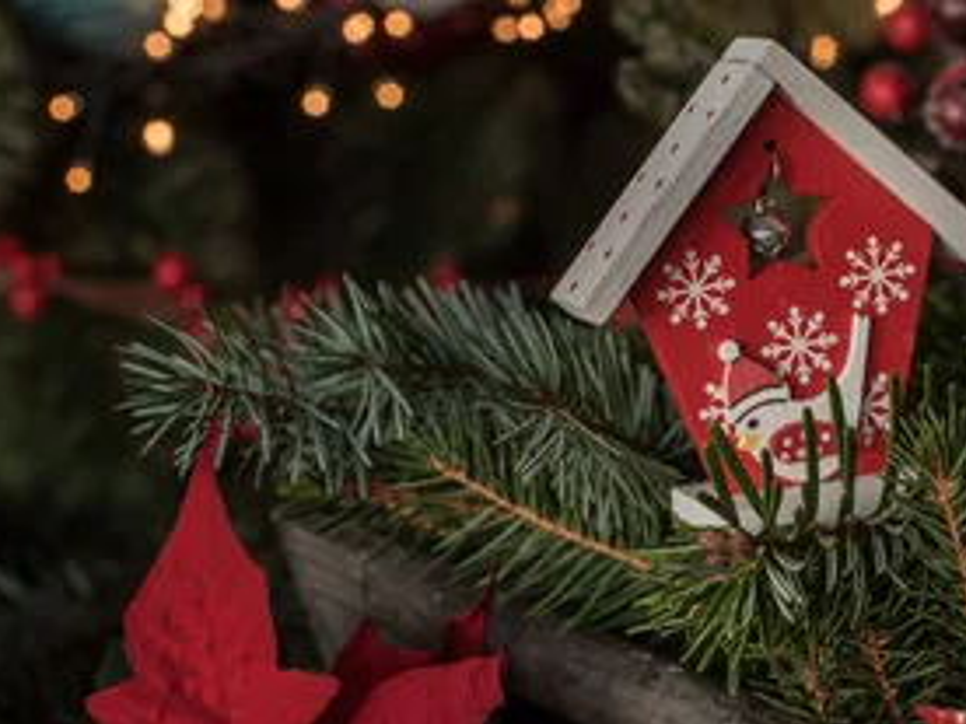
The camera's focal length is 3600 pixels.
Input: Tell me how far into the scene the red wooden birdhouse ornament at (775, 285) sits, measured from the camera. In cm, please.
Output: Its depth is about 69.9 centimeters.
